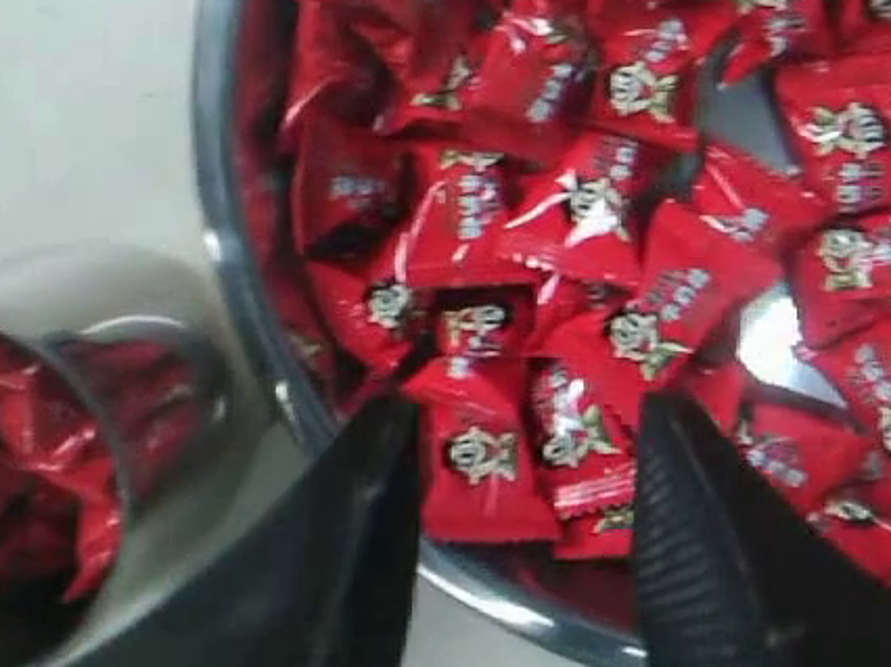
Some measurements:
Along the direction of approach, how far does the small steel cup lie ahead of the tips?
7.1 cm

Say whether the arm needs to shift left or right to align with the small steel cup.
left

